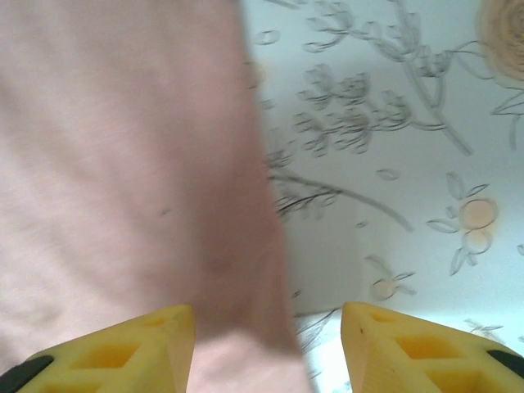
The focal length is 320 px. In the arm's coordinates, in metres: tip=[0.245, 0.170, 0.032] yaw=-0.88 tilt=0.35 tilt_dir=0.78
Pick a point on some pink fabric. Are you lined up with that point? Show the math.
Pink fabric: pixel (137, 212)
Spot straight below the gripper: (269, 289)
Error right in the image ≈ -0.046 m
Error up in the image ≈ 0.029 m
Image right, in the arm's axes = (cos(yaw), sin(yaw)) = (cos(-0.88), sin(-0.88)) = (0.637, -0.771)
Image up, in the arm's axes = (-sin(yaw), cos(yaw)) = (0.771, 0.637)
Move = error right · image right + error up · image up = -0.046 · (0.637, -0.771) + 0.029 · (0.771, 0.637) = (-0.007, 0.054) m
New position = tip + move = (0.245, 0.170) + (-0.007, 0.054) = (0.238, 0.224) m
Length of the move = √((-0.007)² + 0.054²) = 0.054 m
Lined up (within 0.02 m)? 0.054 ≥ 0.02, so no
